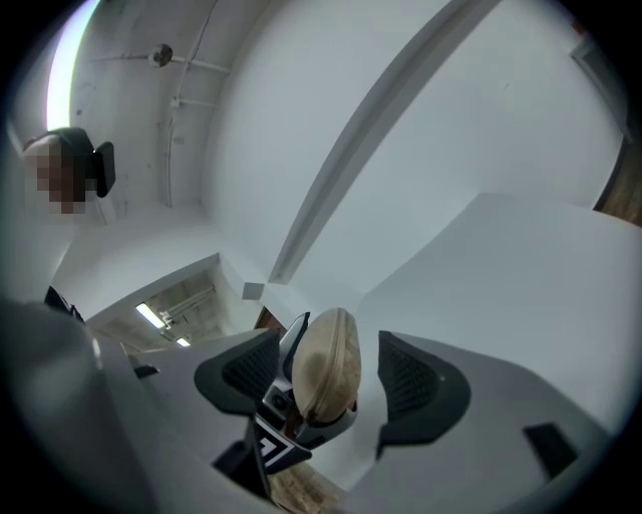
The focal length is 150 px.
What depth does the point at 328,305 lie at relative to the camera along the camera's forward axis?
4.692 feet

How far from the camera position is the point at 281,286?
163.0 centimetres

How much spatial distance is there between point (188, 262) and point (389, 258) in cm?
200.8

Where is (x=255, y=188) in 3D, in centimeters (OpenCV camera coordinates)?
(-55.1, -58.5, 115.8)

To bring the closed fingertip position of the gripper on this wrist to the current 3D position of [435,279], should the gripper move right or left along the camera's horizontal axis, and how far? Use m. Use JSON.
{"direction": "right", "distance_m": 0.442}

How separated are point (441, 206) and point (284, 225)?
104.7 cm

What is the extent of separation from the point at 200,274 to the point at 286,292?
2.854 metres

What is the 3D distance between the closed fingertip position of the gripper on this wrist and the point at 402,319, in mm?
537

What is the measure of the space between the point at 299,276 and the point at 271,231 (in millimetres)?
518

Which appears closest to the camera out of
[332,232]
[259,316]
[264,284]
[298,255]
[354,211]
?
[354,211]

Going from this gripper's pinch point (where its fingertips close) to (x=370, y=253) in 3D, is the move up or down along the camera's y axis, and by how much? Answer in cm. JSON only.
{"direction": "up", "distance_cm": 8.0}

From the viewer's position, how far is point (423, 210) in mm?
735

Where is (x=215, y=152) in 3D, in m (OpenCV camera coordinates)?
(-1.187, -1.188, 1.296)

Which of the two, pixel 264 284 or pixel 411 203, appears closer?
pixel 411 203

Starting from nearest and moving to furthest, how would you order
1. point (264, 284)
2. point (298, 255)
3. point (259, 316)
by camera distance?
point (298, 255), point (264, 284), point (259, 316)

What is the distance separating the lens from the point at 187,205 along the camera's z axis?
1755mm

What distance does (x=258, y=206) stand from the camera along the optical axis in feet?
3.986

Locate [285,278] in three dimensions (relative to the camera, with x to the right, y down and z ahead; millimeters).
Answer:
(-380, 229, 1606)

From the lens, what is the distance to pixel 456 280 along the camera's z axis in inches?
14.67

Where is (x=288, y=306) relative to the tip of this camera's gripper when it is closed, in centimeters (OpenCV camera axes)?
(-33.1, 46.6, 142.8)

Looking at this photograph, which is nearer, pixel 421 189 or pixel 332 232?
pixel 421 189

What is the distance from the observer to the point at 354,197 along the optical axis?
3.007ft

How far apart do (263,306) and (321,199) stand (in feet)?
5.687

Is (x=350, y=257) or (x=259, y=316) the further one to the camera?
(x=259, y=316)

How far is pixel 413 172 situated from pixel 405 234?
1.182ft

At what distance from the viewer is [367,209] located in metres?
0.904

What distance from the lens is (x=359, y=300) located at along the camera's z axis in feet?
3.983
